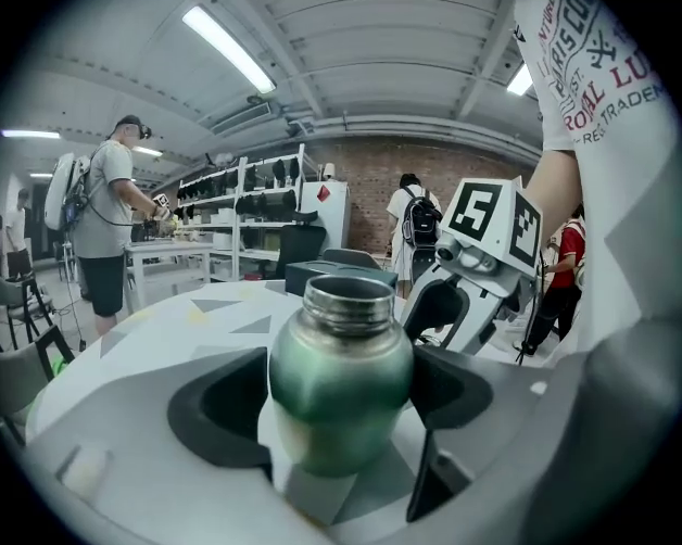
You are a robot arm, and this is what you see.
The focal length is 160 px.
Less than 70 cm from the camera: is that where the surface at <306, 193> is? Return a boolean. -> false
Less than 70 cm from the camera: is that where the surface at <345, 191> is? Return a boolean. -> false
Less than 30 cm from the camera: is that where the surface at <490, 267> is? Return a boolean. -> true
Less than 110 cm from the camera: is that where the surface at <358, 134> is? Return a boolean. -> false
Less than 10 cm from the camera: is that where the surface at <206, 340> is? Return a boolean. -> false
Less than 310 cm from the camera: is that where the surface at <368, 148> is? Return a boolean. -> true
